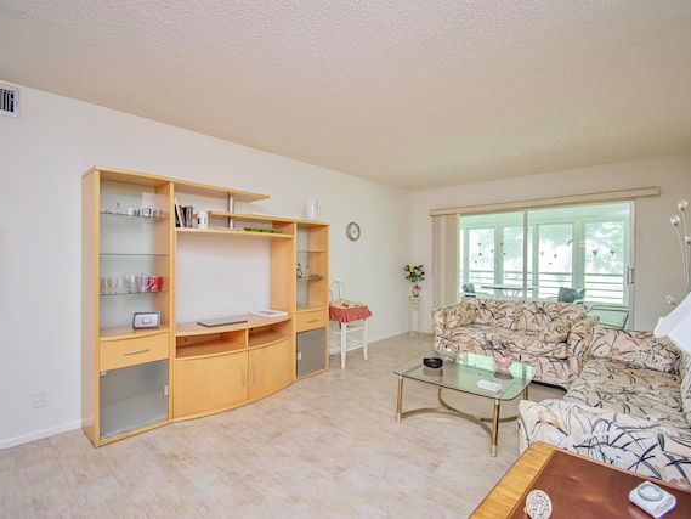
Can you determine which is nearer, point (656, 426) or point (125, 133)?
point (656, 426)

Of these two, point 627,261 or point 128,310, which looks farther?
point 627,261

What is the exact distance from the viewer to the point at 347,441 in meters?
2.54

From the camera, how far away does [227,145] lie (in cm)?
362

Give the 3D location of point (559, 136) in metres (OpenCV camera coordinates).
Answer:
(2.07, -1.19, 3.36)

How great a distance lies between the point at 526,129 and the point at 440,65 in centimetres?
150

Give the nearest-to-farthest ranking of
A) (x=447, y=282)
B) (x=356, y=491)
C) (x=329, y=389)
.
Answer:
(x=356, y=491), (x=329, y=389), (x=447, y=282)

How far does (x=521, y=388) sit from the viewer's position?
2.58m

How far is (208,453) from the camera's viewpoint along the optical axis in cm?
239

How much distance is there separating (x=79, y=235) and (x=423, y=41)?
2.82 m

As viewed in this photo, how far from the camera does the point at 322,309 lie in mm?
4078

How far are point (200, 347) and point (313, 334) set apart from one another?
1246 mm

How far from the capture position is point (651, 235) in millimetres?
4104

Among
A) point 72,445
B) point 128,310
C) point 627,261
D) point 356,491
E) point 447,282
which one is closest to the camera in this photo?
point 356,491

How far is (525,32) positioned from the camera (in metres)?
1.83

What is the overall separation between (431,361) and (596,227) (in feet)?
10.7

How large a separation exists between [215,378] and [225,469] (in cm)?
91

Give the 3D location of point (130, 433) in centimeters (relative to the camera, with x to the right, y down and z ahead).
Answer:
(-159, 128, 260)

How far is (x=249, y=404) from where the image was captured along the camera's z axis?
10.4 feet

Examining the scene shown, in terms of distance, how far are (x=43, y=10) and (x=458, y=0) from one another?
2.02m

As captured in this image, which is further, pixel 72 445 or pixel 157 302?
pixel 157 302

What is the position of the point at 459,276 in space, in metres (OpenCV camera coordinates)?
(1.90, 0.28, 5.81)

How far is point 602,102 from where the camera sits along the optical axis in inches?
104
